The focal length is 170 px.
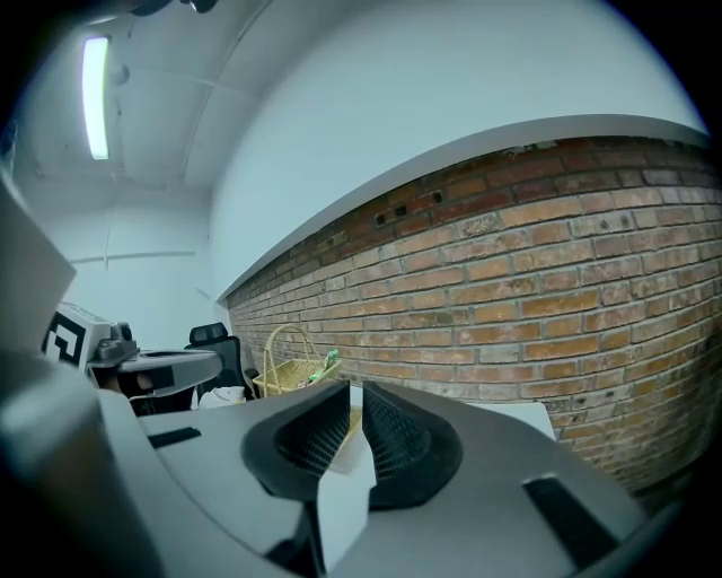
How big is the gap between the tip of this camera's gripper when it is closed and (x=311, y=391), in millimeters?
25

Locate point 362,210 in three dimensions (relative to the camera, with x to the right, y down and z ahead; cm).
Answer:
(1.6, -32.4, 58.6)

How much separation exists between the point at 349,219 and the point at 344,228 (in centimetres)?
4.0

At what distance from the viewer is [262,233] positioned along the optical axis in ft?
2.57

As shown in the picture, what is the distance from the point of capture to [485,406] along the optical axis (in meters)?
0.39

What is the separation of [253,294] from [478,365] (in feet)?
4.90

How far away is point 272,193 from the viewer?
699mm

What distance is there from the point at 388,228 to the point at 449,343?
0.41 metres

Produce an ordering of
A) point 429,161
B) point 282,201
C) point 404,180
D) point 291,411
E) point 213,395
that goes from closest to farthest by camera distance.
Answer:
point 291,411, point 429,161, point 404,180, point 282,201, point 213,395

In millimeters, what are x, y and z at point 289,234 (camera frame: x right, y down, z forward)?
(-277, -260, 638)

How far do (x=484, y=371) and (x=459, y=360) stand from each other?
80 millimetres

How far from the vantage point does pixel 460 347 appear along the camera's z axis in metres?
0.44

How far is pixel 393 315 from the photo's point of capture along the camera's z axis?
563 millimetres

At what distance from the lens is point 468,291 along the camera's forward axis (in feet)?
1.37

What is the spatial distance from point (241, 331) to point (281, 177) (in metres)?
1.58

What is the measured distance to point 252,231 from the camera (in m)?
0.87

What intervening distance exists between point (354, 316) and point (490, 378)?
0.50m

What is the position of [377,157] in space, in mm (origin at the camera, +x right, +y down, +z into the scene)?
(50, -373, 375)

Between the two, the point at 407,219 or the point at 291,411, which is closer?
the point at 291,411

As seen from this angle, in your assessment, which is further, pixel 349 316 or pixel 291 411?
pixel 349 316

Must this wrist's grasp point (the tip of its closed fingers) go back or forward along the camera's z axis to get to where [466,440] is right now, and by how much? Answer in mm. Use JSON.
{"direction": "back", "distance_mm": 68}

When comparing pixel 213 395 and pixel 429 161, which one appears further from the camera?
pixel 213 395

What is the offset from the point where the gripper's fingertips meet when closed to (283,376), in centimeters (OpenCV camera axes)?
(-21.1, 17.5, 34.8)

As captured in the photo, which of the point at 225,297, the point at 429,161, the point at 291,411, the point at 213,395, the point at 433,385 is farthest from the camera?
the point at 225,297

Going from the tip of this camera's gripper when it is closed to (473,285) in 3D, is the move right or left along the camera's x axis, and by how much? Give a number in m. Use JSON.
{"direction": "right", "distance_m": 0.316}

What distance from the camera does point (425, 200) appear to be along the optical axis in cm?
45.2

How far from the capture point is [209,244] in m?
1.90
